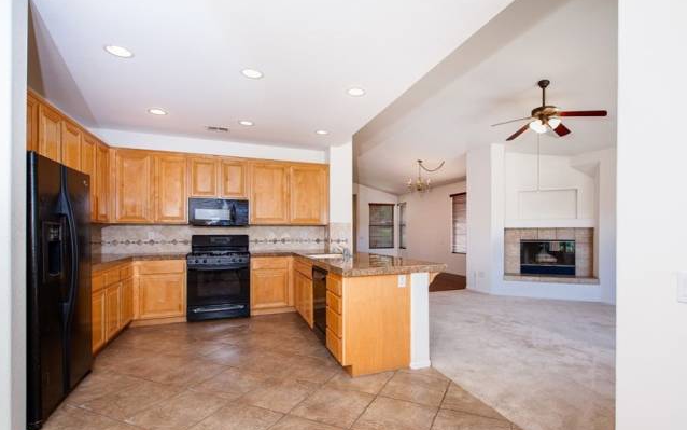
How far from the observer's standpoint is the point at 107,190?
4338 millimetres

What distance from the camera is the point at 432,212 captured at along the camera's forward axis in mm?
9121

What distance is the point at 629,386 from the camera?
1.04 meters

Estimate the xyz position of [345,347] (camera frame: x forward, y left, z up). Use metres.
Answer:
(2.55, -0.03, -1.06)

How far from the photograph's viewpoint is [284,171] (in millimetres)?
5005

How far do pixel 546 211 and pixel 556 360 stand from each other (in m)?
3.81

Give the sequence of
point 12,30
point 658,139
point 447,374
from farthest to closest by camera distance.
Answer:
point 447,374, point 12,30, point 658,139

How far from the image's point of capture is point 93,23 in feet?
7.48

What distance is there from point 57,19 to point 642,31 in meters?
3.11

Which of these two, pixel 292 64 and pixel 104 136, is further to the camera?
pixel 104 136

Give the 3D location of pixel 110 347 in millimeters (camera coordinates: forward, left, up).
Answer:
(3527, 2341, -1363)

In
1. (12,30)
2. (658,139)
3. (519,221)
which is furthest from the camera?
(519,221)

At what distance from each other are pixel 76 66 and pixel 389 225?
28.5 feet

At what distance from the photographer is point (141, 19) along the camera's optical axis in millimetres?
2209

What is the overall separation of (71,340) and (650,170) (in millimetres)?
3467

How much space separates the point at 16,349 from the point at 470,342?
11.5 ft

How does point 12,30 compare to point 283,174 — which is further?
point 283,174

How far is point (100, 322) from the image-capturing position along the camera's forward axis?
331 cm

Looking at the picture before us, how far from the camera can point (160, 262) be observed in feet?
14.0

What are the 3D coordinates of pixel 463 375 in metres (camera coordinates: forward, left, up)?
(2.53, -1.01, -1.33)

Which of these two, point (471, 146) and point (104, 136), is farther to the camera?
point (471, 146)

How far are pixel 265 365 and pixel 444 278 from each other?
19.0ft

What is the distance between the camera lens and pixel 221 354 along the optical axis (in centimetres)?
321
